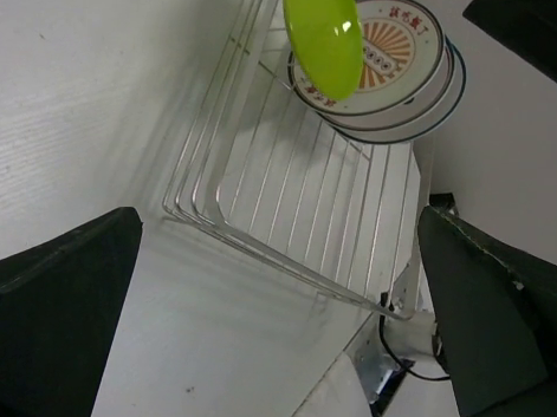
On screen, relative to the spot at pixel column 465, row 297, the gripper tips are higher.
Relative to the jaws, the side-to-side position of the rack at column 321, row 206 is 40 mm to the right.
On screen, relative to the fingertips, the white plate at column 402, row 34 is higher.
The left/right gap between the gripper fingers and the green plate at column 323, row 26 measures 35 mm to the right.
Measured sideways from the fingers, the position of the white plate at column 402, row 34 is 131 mm to the right.
